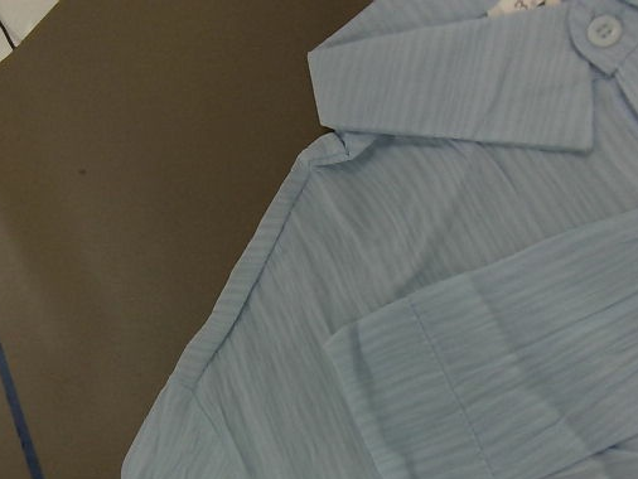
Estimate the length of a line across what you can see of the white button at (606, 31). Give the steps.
True size ~ 1.2 cm
Opposite edges: (588, 31), (620, 31)
Size in the image = 620 - 588 = 32 px
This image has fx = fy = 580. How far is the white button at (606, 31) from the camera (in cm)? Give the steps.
Depth = focal length * true size / size in the image = 580 * 1.2 / 32 = 21.8 cm
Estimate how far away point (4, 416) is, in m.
0.388
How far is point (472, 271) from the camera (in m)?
0.251
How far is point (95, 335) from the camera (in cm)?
35.5
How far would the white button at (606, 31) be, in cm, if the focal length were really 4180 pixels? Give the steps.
Depth = focal length * true size / size in the image = 4180 * 1.2 / 32 = 156.8 cm
